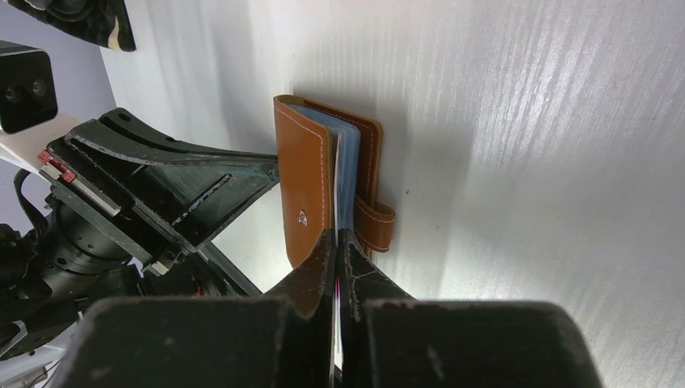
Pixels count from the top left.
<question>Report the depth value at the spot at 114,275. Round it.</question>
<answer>42 centimetres</answer>
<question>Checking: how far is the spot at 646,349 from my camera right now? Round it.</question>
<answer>11 centimetres</answer>
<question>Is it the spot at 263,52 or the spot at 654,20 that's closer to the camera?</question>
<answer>the spot at 654,20</answer>
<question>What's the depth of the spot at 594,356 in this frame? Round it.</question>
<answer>12 centimetres</answer>
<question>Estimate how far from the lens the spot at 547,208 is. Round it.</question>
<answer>12 centimetres</answer>
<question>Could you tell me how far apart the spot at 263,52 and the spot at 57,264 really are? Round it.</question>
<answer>20 centimetres</answer>
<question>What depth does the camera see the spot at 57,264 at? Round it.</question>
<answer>23 centimetres</answer>
